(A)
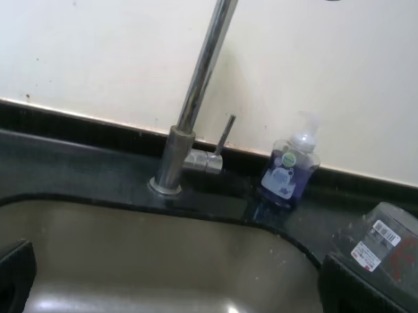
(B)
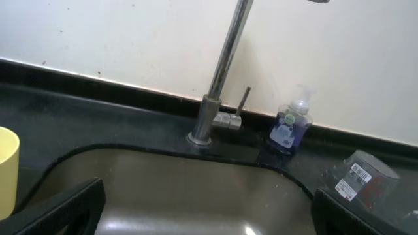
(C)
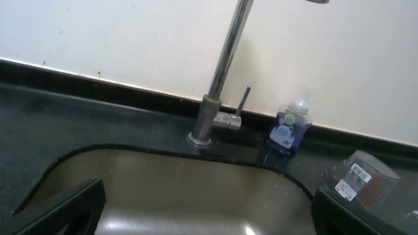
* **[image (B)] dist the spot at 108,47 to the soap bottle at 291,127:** 42 cm
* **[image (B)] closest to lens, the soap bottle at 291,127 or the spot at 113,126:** the spot at 113,126
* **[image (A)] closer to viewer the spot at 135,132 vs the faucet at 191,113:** the faucet at 191,113
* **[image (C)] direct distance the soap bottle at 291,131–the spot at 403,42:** 36 cm
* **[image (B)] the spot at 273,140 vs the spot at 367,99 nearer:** the spot at 273,140
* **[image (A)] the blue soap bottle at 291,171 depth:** 49 cm
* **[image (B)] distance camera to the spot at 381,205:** 42 cm
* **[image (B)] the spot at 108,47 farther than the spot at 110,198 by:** 11 cm
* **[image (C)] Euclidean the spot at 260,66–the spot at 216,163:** 25 cm
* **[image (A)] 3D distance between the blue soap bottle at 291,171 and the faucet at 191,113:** 21 cm
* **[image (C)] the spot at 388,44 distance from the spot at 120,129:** 64 cm
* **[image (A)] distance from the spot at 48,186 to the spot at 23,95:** 17 cm
